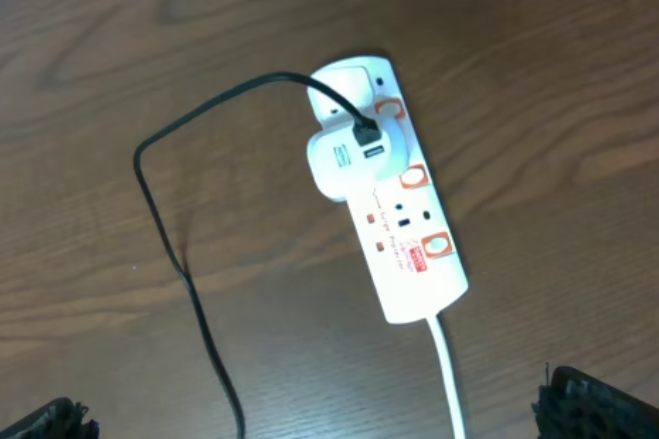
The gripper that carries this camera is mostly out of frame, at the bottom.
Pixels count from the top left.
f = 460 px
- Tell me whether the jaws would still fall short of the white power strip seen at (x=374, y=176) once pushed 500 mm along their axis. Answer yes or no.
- no
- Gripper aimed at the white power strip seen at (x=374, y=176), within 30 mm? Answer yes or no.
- no
